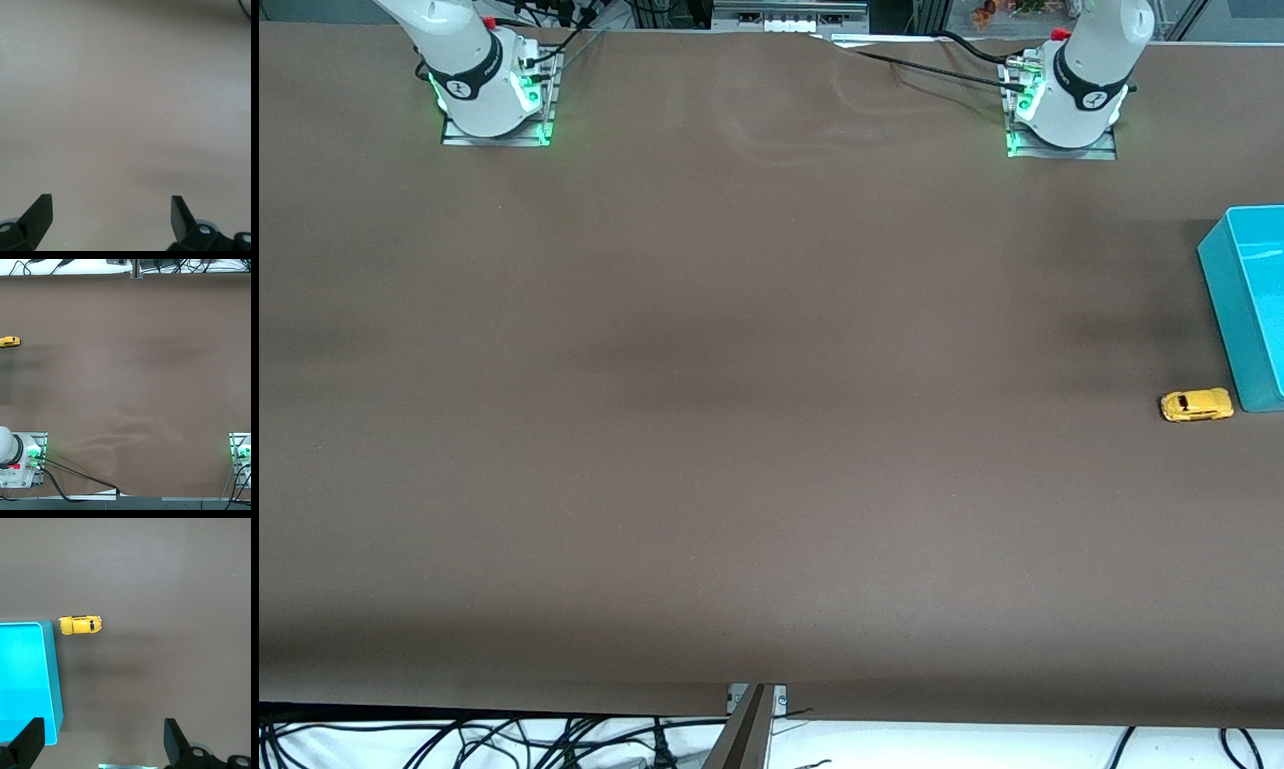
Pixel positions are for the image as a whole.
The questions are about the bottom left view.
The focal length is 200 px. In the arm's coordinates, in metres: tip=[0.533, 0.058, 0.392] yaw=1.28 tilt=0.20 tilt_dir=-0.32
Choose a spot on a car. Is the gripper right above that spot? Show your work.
Car: at (81, 625)
Where the gripper would land: (114, 627)
Offset right in the image ≈ -0.084 m
Offset up in the image ≈ 0.012 m
Image right, in the arm's axes = (cos(yaw), sin(yaw)) = (cos(1.28), sin(1.28)) = (0.287, 0.958)
Image up, in the arm's axes = (-sin(yaw), cos(yaw)) = (-0.958, 0.287)
Move = offset right × image right + offset up × image up = -0.084 × (0.287, 0.958) + 0.012 × (-0.958, 0.287) = (-0.036, -0.077) m
New position = tip + move = (0.533, 0.058) + (-0.036, -0.077) = (0.497, -0.019) m
Distance to move = √((-0.036)² + (-0.077)²) = 0.085 m
Lined up (within 0.02 m)? 0.085 ≥ 0.02, so no
